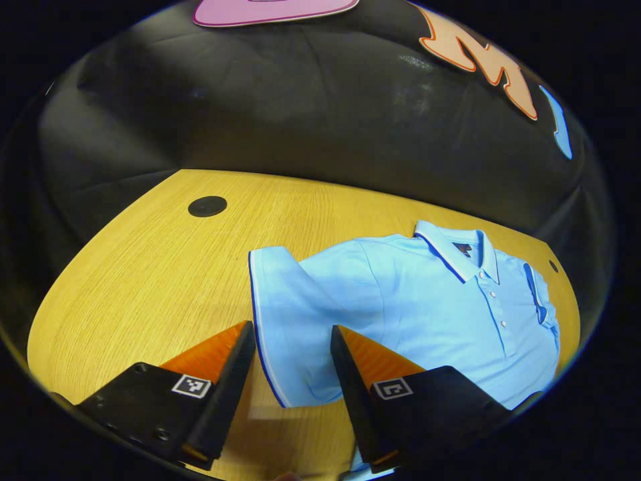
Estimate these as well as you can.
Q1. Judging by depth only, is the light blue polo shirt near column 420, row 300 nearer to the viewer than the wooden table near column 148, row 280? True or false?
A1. False

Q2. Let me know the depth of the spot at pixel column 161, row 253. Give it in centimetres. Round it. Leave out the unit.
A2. 17

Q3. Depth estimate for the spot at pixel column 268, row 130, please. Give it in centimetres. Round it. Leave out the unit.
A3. 29

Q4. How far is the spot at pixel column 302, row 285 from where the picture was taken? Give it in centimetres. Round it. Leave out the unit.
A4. 16

